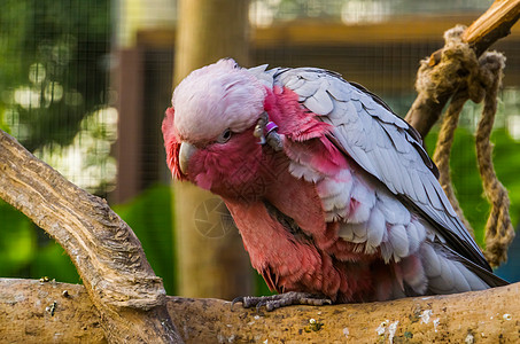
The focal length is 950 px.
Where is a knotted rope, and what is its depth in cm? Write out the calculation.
Position in the image: (478, 91)
Opposite edges: (452, 29), (496, 265)
Apparent span = sqrt((496 - 452)^2 + (265 - 29)^2) = 240 px
Real span: about 18.7 cm
Distance = focal length * real span / apparent span = 950 * 18.7 / 240 = 74.0 cm
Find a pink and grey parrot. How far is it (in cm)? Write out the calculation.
Position in the image: (320, 187)
Opposite edges: (179, 87), (489, 287)
Apparent span = sqrt((489 - 179)^2 + (287 - 87)^2) = 369 px
Real span: about 24.5 cm
Distance = focal length * real span / apparent span = 950 * 24.5 / 369 = 63.1 cm
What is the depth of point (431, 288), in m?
0.655
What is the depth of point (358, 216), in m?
0.615
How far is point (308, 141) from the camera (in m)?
0.623
